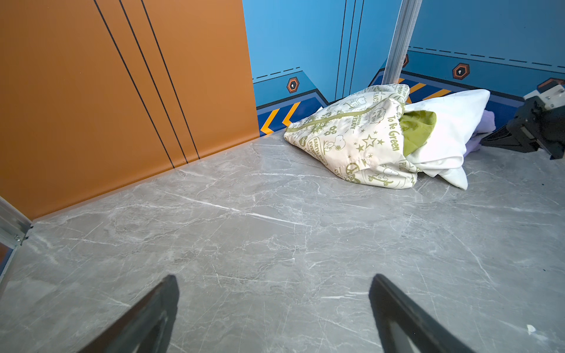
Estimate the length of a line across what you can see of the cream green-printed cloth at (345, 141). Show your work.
True span ≈ 23.1 cm
Opposite edges: (299, 147), (402, 135)
Span in pixels = √((402 − 299)² + (147 − 135)²) = 104 px
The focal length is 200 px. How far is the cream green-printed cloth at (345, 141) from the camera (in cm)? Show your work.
Distance = focal length × true span ÷ span in pixels = 200 × 23.1 ÷ 104 = 44.4 cm
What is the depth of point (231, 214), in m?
0.406
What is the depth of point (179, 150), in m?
0.548
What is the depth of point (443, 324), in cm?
25.5
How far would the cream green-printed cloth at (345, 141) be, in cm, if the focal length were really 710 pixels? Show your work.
Distance = focal length × true span ÷ span in pixels = 710 × 23.1 ÷ 104 = 157.7 cm
